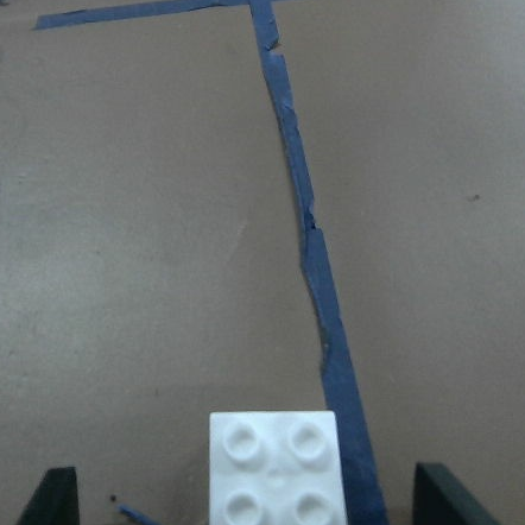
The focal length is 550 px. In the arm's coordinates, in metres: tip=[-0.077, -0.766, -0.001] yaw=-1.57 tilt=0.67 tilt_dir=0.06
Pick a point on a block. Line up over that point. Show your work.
Block: pixel (277, 497)
Spot straight below the gripper: (242, 479)
Offset right in the image ≈ 0.008 m
Offset up in the image ≈ -0.011 m
Image right, in the arm's axes = (cos(yaw), sin(yaw)) = (cos(-1.57), sin(-1.57)) = (0.001, -1.000)
Image up, in the arm's axes = (-sin(yaw), cos(yaw)) = (1.000, 0.001)
Move = offset right × image right + offset up × image up = 0.008 × (0.001, -1.000) + (-0.011) × (1.000, 0.001) = (-0.011, -0.008) m
Target = tip + move = (-0.077, -0.766) + (-0.011, -0.008) = (-0.088, -0.774) m
Distance to move = √((-0.011)² + (-0.008)²) = 0.014 m
Lined up before the move (within 0.02 m)? 0.014 < 0.02, so yes
